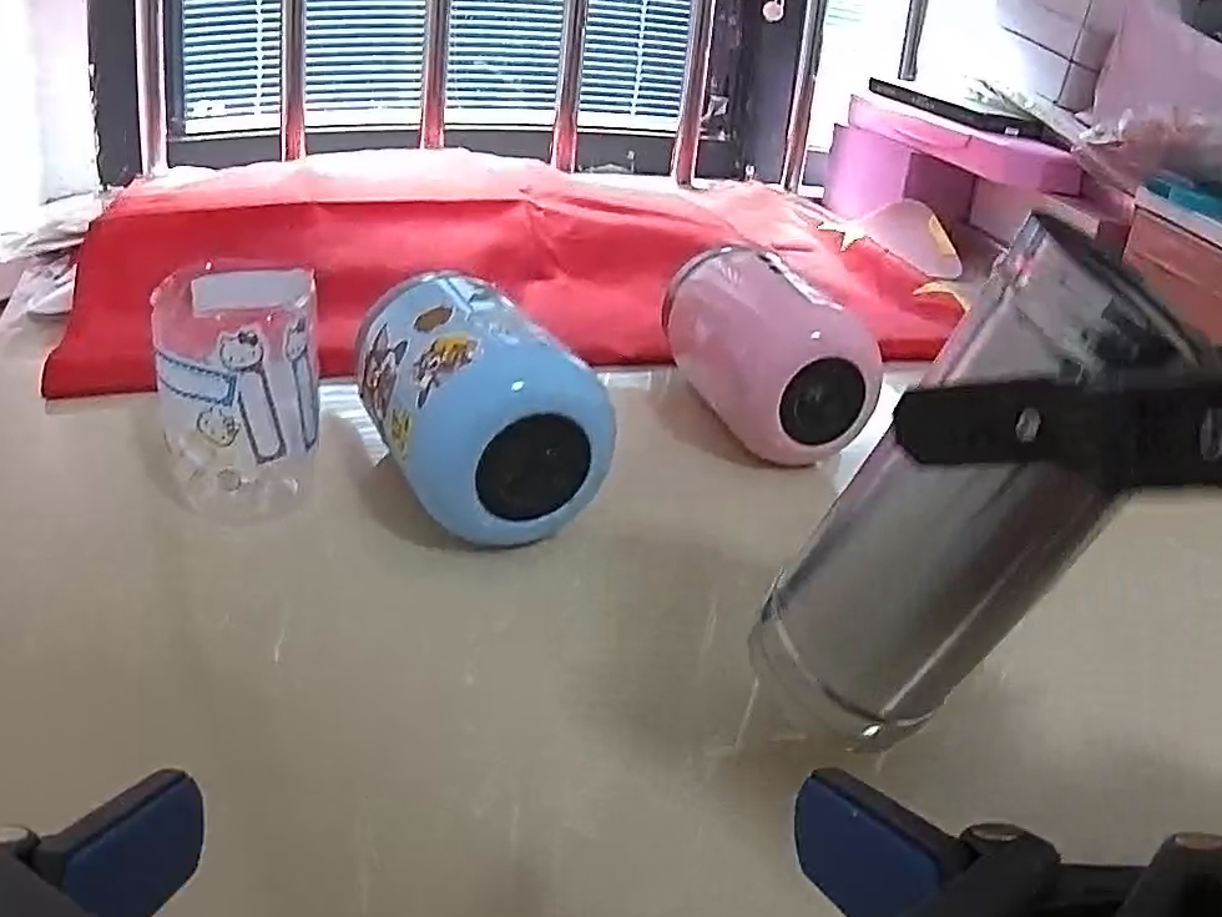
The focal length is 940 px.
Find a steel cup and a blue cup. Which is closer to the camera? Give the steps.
Steel cup: pixel (940, 514), depth ≈ 20.7 cm
Blue cup: pixel (486, 407), depth ≈ 32.4 cm
Comparison: 20.7 < 32.4
Answer: steel cup
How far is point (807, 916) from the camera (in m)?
0.233
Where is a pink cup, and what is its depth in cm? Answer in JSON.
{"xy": [779, 366], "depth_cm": 39.6}
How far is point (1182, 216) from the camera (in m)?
0.536
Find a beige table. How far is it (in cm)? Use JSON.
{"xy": [380, 688], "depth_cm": 30.2}
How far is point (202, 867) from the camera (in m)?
0.238
